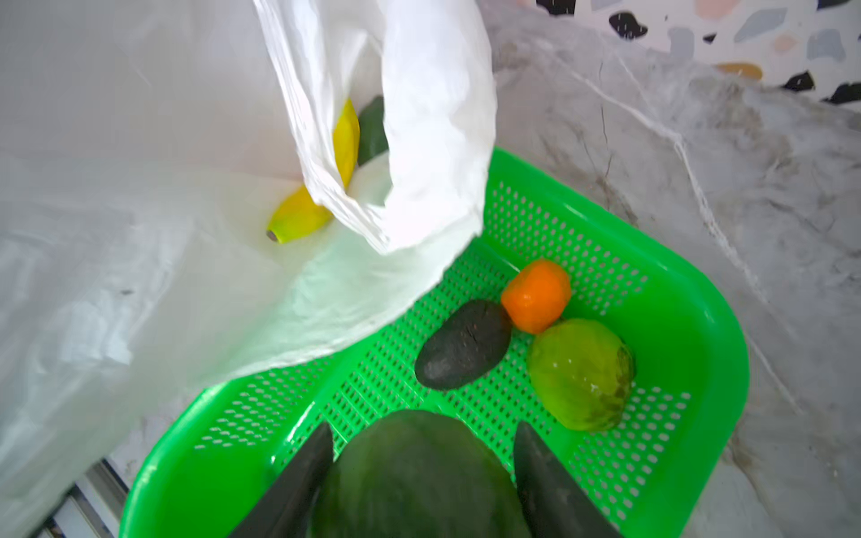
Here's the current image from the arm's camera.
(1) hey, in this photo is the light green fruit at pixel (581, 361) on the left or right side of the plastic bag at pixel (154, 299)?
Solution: right
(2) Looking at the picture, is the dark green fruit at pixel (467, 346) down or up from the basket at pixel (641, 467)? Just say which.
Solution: up
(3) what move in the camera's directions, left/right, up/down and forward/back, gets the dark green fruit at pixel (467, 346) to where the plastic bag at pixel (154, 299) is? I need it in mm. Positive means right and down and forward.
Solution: [-173, -44, -89]
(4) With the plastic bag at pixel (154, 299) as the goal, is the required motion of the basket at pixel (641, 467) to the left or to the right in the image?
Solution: left
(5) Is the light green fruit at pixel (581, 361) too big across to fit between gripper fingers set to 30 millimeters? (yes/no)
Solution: yes
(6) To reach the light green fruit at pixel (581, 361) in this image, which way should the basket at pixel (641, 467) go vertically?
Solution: up
